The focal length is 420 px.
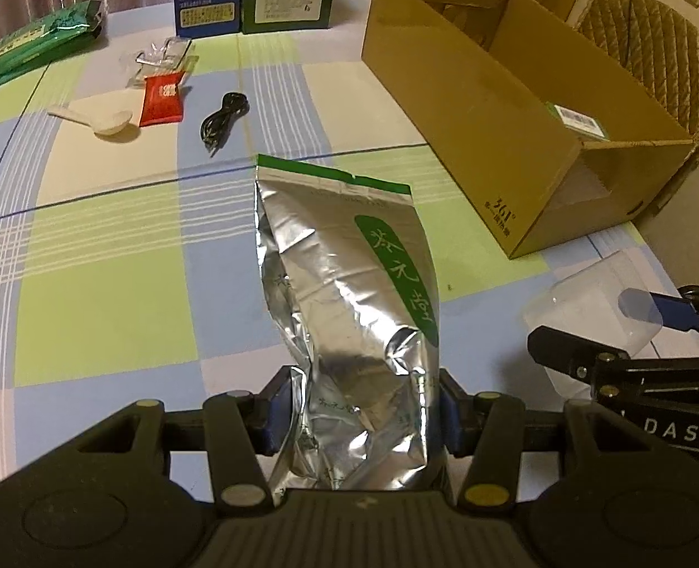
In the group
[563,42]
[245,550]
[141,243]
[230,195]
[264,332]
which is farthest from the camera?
[563,42]

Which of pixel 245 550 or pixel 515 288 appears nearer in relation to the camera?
pixel 245 550

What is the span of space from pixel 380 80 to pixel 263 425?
1.512ft

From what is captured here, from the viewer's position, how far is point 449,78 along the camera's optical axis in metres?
0.339

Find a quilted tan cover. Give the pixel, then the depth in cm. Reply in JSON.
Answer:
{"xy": [665, 58], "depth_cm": 56.6}

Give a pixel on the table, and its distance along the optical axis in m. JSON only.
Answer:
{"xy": [90, 282], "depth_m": 0.275}

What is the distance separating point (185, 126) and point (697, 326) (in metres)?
0.456

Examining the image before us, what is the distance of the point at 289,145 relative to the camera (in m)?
0.379

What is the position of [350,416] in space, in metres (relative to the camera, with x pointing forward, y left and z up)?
(0.127, 0.000, -0.042)

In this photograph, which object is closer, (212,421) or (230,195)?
(212,421)

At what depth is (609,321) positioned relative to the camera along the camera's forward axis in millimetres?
192

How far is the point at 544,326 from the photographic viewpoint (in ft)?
0.604

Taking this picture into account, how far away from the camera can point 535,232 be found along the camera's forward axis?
0.311 m

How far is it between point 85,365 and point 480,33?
2.021ft

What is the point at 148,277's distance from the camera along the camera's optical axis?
286 millimetres

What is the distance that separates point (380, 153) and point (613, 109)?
0.283 m

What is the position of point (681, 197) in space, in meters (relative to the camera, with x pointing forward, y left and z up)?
(0.688, -0.730, 0.189)

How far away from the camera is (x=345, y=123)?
411 millimetres

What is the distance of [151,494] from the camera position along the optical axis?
57 millimetres

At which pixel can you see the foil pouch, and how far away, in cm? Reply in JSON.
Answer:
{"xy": [346, 321], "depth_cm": 13.2}
